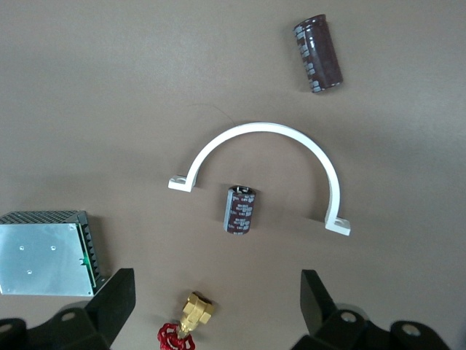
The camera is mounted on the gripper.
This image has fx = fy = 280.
> Horizontally in the photo, is the path from the red wheel to the grey metal box located at (44, 251) to the right or to the left?
left
> Should the gripper move right or left so that it ends up farther from the dark electrolytic capacitor?
left
> To reach the dark electrolytic capacitor, which vertical direction in the picture must the red wheel travel?
up
> Image-space vertical direction needed to move the red wheel onto the grey metal box located at (44, 251): up or down?
up
